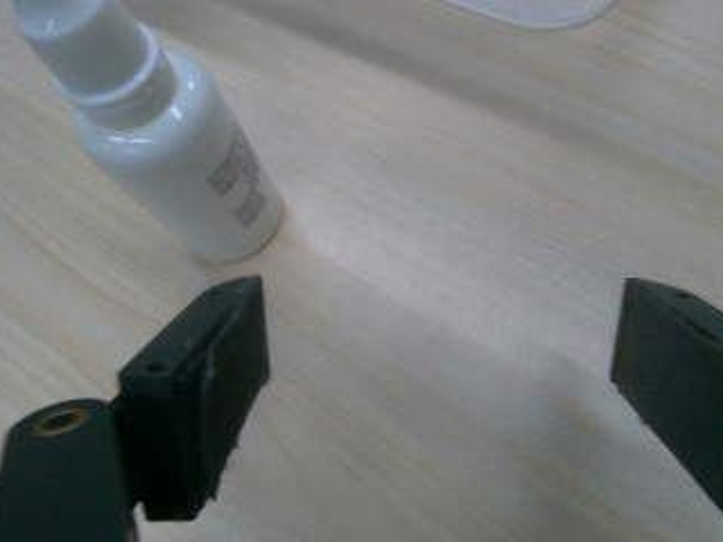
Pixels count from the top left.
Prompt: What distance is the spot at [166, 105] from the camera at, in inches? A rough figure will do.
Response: Approximately 4 inches.

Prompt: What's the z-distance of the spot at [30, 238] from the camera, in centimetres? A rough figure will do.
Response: Approximately 16 centimetres.

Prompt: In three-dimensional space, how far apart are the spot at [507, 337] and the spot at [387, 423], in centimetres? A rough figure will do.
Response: Approximately 4 centimetres.

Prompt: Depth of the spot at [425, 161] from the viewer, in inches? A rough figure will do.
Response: Approximately 6 inches.

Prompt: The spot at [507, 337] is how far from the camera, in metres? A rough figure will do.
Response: Approximately 0.13 metres.

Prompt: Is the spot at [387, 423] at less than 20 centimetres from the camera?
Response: Yes.

